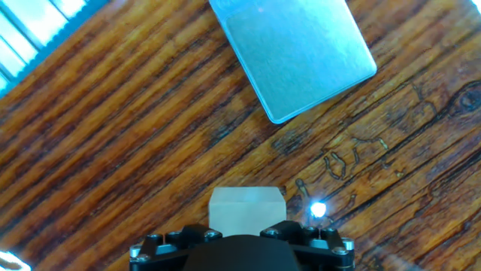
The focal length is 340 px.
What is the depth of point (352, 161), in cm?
31.9
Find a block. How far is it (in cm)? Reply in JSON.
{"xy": [246, 208], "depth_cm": 23.2}
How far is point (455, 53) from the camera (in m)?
0.313
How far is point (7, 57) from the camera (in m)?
0.309
